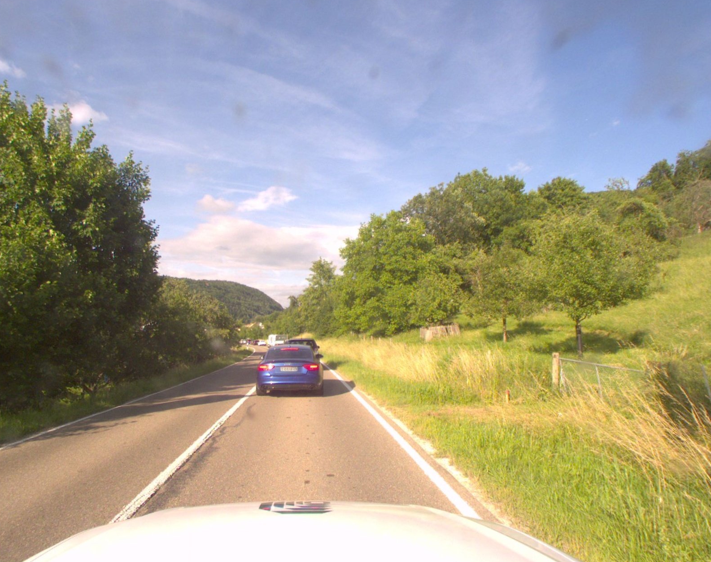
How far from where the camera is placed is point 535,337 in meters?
25.0

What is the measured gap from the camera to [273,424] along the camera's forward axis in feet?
24.5

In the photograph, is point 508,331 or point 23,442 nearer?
point 23,442

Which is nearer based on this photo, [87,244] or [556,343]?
[87,244]

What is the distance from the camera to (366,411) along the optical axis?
885 centimetres

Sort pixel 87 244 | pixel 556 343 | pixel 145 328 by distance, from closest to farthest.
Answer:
1. pixel 87 244
2. pixel 145 328
3. pixel 556 343

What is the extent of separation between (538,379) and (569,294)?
4.26m

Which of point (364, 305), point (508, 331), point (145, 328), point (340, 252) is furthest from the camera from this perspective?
point (340, 252)

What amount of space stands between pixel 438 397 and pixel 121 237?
9832 millimetres

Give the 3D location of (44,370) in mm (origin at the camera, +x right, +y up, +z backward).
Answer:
(-7163, -1983, -8894)

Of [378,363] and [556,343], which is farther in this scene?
[556,343]

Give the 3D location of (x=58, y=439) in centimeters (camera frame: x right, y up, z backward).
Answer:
(-461, -240, -593)

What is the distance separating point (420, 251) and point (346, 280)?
25.5 feet

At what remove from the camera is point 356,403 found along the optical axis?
999cm

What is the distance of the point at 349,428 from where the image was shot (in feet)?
23.6

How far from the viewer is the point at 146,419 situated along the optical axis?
25.2 ft

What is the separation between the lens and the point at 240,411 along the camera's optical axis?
8.56 m

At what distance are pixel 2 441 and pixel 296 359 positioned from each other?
6.37 m

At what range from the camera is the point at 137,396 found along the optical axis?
11028 mm

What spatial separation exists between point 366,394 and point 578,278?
7437 millimetres

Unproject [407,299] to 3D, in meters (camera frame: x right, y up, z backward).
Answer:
(4.11, -1.65, -38.08)

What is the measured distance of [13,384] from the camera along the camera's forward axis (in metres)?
8.46

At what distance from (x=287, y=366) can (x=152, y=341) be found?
9572 mm
